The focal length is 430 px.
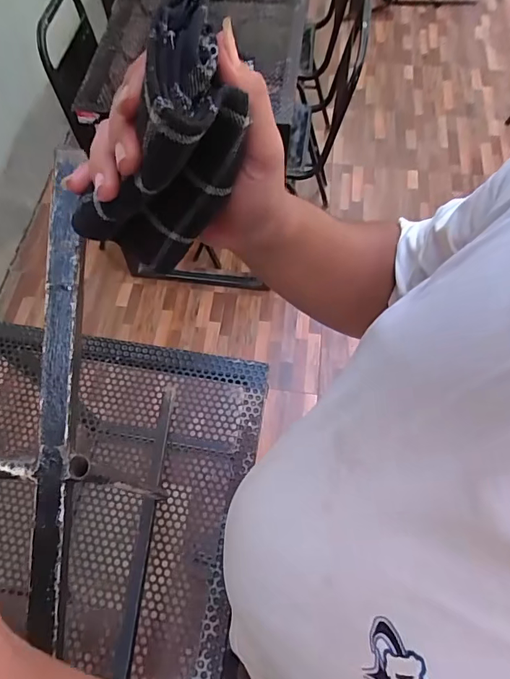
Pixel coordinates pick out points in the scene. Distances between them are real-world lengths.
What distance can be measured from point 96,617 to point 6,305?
4.638ft

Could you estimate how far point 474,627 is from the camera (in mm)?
171

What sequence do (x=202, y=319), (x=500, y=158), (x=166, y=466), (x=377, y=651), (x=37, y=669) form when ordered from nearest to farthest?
(x=37, y=669) < (x=377, y=651) < (x=166, y=466) < (x=202, y=319) < (x=500, y=158)

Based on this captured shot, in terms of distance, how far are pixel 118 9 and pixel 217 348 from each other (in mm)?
1176

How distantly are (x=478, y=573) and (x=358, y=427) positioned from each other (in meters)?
0.114

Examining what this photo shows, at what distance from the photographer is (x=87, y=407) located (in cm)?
76.1

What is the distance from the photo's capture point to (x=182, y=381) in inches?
31.27

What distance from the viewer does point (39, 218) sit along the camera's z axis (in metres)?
1.853

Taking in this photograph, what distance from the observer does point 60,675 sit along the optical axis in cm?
18.3

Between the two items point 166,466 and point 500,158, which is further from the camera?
point 500,158

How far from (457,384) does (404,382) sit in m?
0.035

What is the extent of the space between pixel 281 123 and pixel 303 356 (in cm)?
77.0

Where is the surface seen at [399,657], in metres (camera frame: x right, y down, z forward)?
(0.065, 0.144, 0.191)

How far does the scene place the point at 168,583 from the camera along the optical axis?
2.099ft

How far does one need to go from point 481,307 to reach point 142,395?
0.647 meters

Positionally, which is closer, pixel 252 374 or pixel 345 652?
pixel 345 652

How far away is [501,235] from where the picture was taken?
0.261 m

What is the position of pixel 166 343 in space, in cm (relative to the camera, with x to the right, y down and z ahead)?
(-34.4, 1.9, 163.6)

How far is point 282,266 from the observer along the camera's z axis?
0.341 meters

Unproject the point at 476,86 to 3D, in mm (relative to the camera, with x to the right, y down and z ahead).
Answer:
(1112, -1271, 2384)

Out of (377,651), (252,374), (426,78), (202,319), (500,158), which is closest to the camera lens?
(377,651)

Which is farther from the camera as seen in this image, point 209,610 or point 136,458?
point 136,458

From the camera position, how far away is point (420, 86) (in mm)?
2416
